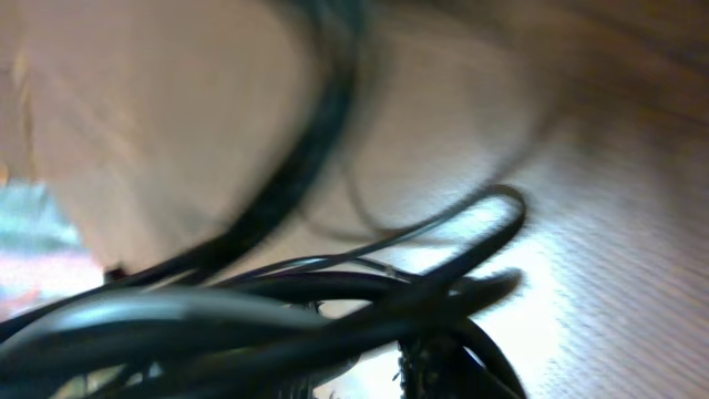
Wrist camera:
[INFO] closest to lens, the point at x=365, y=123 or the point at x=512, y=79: point at x=512, y=79
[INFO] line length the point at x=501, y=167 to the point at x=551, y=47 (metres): 0.05
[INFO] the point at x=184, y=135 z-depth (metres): 0.31
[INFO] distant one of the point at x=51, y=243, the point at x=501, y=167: point at x=51, y=243
